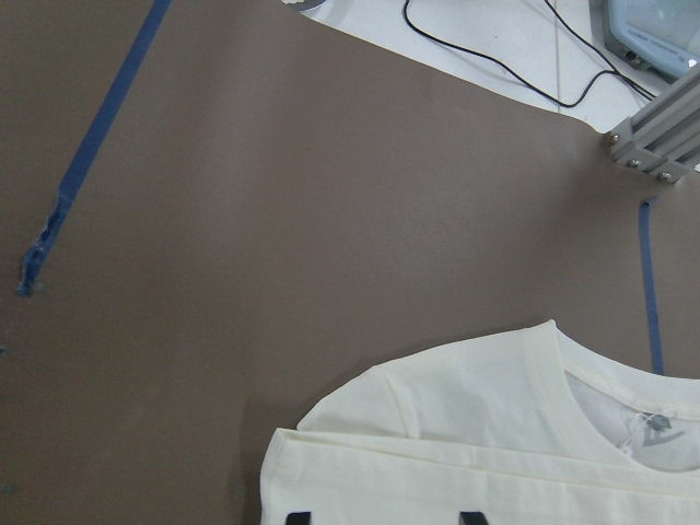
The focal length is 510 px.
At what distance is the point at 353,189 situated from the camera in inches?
13.24

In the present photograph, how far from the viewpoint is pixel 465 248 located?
1.136 feet

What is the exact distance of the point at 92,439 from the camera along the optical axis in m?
0.234

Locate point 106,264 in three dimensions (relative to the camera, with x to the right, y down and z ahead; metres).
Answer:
(-0.128, -0.001, 0.267)

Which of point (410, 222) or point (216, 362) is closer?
point (216, 362)

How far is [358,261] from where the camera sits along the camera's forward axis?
12.43 inches

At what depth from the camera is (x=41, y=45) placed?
0.305 metres

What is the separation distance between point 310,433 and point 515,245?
197mm

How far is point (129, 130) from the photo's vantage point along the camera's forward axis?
301 mm

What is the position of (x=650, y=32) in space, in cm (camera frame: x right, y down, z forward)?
(42.3, -33.0, 71.4)

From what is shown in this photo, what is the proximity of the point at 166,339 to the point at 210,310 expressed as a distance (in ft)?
0.088

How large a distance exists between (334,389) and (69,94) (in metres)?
0.231

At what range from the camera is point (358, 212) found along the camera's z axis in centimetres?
33.0

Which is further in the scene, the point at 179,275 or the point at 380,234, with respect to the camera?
the point at 380,234

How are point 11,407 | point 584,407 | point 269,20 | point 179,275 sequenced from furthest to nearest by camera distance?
1. point 269,20
2. point 584,407
3. point 179,275
4. point 11,407

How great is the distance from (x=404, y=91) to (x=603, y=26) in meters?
0.504

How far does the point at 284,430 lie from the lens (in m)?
0.261

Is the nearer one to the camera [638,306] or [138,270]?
[138,270]

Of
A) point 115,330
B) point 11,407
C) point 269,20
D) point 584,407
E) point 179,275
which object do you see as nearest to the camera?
point 11,407

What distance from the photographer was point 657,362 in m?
0.361

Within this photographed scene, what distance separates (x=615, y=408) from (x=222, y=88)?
33.3cm

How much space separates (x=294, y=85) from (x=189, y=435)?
0.238 meters

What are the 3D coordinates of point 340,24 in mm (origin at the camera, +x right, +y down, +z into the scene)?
(-11, -262, 553)
